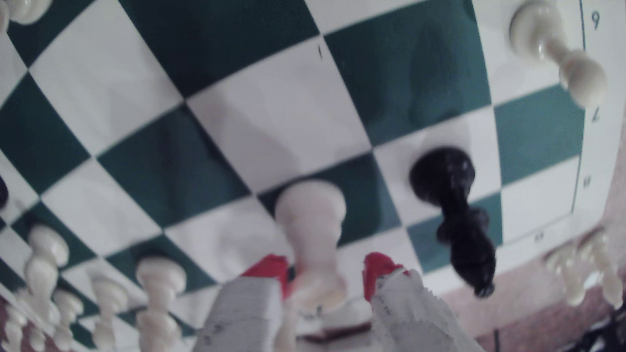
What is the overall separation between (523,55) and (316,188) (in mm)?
69

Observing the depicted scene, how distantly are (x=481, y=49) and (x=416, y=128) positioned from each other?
29 mm

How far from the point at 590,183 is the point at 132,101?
0.17 meters

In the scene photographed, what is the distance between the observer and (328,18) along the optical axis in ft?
0.27

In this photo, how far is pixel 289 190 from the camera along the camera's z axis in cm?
11.6

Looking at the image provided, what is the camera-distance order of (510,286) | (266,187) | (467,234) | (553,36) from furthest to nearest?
(510,286)
(266,187)
(467,234)
(553,36)

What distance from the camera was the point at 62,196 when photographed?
10.8 centimetres

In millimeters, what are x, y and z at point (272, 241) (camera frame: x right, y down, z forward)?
(-19, 19, 133)

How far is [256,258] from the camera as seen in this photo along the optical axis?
14.0cm

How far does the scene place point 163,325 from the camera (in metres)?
0.12

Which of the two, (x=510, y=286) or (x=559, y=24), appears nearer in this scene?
(x=559, y=24)

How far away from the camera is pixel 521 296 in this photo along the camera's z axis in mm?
200

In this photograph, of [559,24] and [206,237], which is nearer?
[559,24]

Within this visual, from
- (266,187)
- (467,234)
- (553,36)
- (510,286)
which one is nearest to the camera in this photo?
(553,36)

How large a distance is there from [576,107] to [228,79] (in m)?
0.10

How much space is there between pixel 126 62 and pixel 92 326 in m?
0.17

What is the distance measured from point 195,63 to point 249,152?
0.03 metres

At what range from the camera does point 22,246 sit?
0.12 metres

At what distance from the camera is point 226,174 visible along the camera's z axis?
0.11 m

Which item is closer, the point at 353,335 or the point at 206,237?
the point at 206,237

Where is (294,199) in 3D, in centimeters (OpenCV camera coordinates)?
(-1.0, 0.4, 11.4)

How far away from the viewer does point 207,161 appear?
106mm

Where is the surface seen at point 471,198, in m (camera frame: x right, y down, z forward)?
(0.048, 0.005, 0.129)
